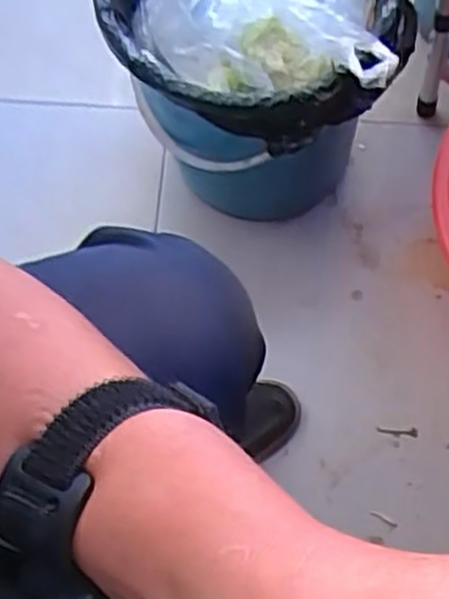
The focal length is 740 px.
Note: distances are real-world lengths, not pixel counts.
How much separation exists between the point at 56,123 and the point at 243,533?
96.9 cm

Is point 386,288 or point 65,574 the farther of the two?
point 386,288

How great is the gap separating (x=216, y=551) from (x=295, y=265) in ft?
2.440

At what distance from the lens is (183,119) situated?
0.819 meters

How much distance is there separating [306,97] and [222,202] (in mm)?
237

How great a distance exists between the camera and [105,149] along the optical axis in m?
1.036

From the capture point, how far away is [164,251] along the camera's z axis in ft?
1.311

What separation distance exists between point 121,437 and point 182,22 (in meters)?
0.647

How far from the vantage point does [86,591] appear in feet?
0.758

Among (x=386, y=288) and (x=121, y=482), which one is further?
(x=386, y=288)

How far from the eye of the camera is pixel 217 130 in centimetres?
77.5

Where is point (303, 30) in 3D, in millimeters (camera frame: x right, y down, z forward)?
(78, -244, 749)

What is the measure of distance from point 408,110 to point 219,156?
33.1 centimetres

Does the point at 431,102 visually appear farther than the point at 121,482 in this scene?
Yes

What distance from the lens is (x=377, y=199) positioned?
0.941m

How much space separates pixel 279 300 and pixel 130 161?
0.884ft

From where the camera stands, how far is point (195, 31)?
0.786 meters

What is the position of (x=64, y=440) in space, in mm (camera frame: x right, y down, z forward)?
(-50, 45, 235)

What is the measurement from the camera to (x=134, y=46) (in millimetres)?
769

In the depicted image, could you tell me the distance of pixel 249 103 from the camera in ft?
2.380

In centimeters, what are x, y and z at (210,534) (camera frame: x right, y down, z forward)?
(-0.4, 6.2, 18.9)
